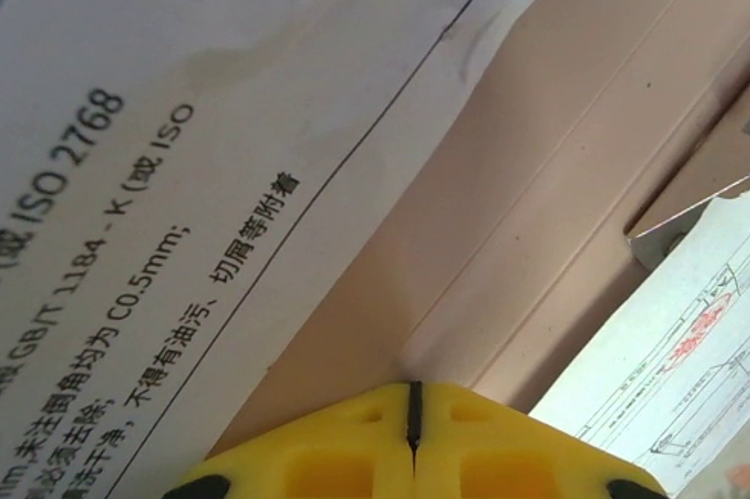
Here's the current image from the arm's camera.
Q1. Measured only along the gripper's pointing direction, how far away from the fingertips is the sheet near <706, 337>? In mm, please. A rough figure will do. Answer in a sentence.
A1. Moving straight along its axis, the tool tip reaches the level of the sheet near <706, 337> after 58 millimeters.

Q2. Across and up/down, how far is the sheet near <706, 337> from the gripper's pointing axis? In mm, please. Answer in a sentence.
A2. The alignment correction needed for the sheet near <706, 337> in the gripper's own frame is 80 millimeters right and 44 millimeters down.

